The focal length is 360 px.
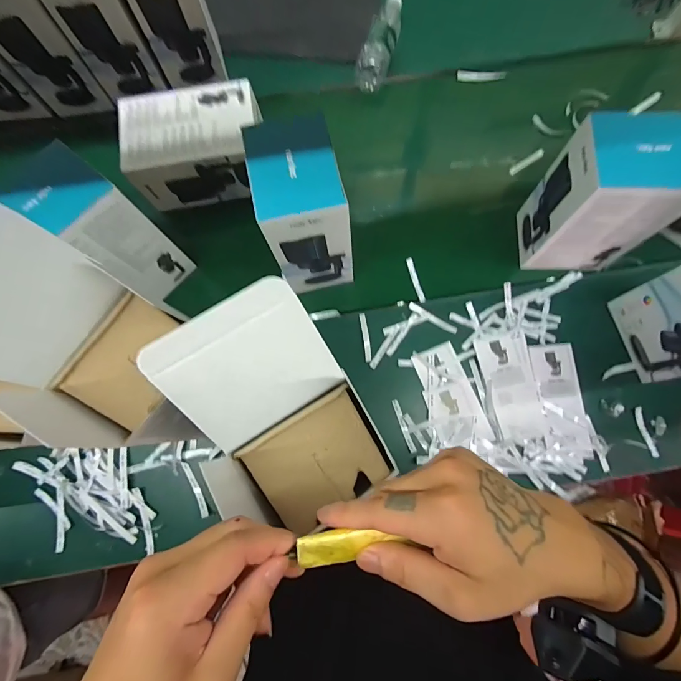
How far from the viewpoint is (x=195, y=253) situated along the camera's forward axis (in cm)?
80.0

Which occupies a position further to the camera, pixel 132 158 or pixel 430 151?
pixel 430 151

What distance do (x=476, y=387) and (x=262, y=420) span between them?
387mm

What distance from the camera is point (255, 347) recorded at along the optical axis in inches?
13.53

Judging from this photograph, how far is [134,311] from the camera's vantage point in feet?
1.393

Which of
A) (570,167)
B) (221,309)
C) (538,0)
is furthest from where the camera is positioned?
(538,0)

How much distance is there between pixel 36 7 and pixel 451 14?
96.9 centimetres

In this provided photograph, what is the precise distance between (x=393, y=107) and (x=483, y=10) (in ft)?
1.614

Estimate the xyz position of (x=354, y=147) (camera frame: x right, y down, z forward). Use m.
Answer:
(0.062, -0.813, 1.523)

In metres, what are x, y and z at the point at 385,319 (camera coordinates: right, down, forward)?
(0.082, -0.037, 0.641)

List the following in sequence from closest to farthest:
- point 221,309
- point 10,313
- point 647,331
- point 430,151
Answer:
point 221,309
point 10,313
point 647,331
point 430,151

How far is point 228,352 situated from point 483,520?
0.823 feet

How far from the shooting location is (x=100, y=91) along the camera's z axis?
756 mm

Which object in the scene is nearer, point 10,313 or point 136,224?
point 10,313

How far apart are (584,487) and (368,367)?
67.5cm

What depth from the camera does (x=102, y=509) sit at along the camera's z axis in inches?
23.14

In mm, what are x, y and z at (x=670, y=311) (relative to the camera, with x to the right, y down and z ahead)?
(484, -41, 496)

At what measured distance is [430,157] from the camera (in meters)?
1.561

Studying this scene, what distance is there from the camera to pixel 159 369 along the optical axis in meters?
0.316

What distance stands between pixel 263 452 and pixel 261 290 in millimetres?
174

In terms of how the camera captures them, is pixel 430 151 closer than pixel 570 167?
No

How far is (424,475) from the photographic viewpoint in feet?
0.662

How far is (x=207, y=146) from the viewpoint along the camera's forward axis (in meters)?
0.621
